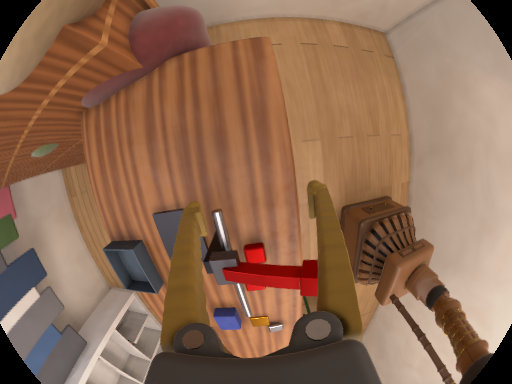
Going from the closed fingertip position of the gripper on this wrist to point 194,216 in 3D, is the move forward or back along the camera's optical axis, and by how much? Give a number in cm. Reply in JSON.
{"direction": "back", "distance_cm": 4.3}

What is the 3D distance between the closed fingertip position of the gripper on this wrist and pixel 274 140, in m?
0.198

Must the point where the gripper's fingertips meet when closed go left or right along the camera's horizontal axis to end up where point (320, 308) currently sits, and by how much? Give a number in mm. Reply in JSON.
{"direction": "right", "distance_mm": 28}

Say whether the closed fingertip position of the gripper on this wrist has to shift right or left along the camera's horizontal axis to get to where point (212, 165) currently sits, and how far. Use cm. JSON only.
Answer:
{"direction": "left", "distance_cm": 9.9}

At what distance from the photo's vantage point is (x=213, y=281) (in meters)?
0.481

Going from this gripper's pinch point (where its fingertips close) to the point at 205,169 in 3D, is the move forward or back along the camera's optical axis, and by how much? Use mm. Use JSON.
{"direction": "forward", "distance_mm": 157}

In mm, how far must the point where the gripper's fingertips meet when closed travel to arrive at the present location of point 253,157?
178

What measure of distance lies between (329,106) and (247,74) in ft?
3.164

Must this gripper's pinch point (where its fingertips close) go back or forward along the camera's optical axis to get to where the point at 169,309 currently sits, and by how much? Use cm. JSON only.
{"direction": "back", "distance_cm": 17.0}

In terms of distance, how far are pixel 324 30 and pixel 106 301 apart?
11.751ft

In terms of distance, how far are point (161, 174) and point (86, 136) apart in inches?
13.53

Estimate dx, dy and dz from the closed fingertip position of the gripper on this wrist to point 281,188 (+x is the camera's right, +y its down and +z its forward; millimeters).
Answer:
(61, -25, 171)

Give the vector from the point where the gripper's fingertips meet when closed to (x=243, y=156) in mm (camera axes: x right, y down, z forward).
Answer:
(-27, -97, 150)

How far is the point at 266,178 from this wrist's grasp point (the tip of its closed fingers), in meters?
0.173

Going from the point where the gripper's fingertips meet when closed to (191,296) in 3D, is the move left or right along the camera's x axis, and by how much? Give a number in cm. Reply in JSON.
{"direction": "left", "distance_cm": 3.2}

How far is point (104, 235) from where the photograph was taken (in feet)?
4.346

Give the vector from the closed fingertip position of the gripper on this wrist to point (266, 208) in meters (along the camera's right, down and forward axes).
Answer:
(0.026, 0.023, 0.184)

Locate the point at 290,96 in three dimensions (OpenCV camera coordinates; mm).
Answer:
(234, -648, 1039)

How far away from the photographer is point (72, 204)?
122.9 centimetres

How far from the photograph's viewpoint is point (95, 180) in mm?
389
